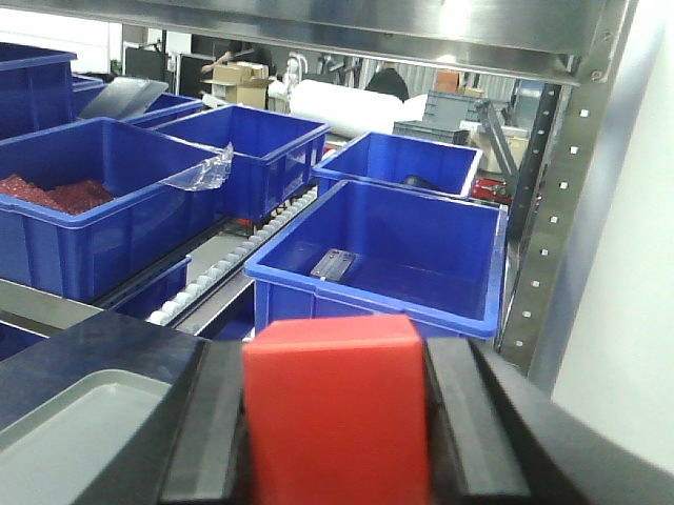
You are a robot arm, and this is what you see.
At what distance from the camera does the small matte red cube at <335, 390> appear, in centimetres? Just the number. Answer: 8.5
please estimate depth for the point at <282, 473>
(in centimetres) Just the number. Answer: 9.0
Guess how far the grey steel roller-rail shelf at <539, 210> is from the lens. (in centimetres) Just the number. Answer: 74.2
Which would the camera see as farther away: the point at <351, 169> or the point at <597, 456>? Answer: point at <351, 169>
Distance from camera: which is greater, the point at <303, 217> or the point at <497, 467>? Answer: point at <303, 217>
